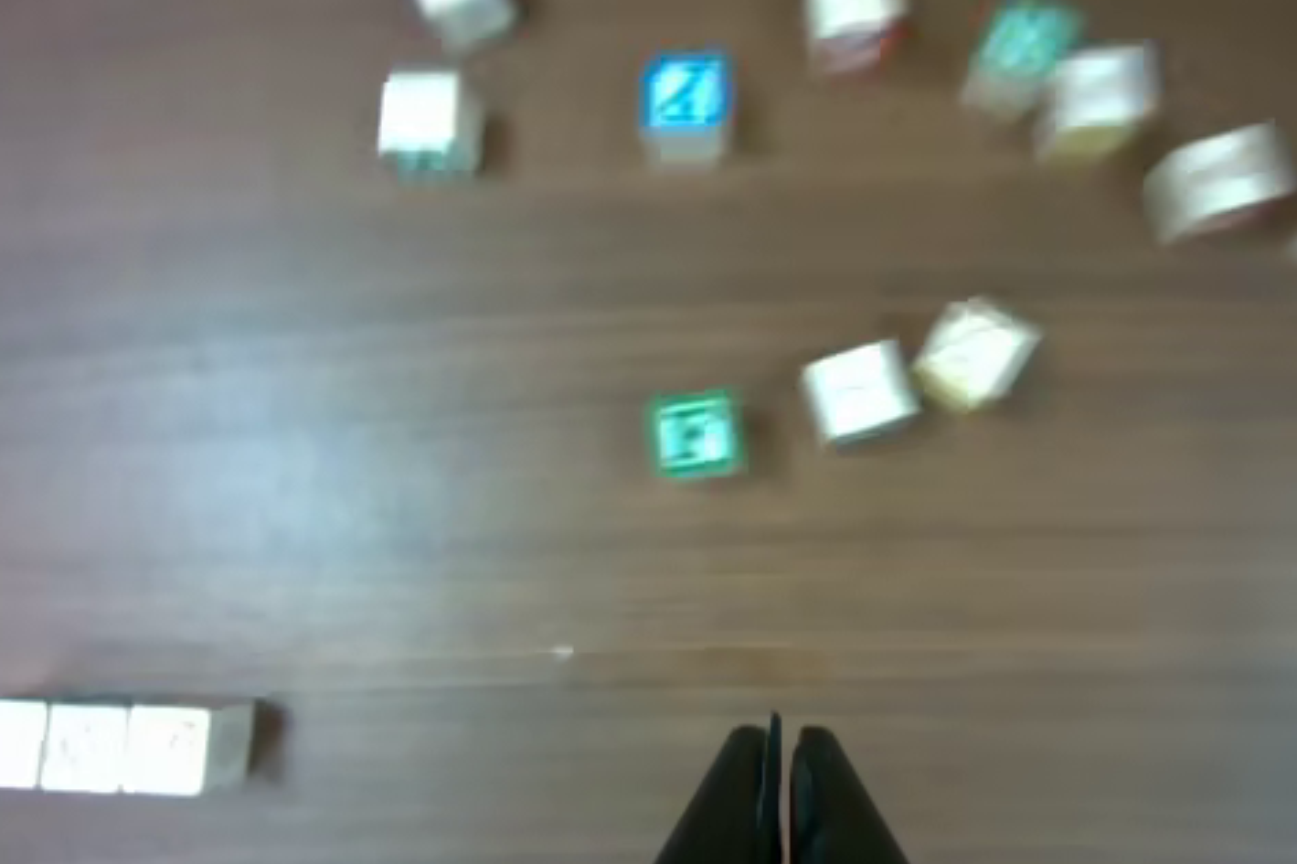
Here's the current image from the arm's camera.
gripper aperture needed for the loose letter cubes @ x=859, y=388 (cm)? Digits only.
3.8

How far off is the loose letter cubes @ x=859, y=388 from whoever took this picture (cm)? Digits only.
33.6

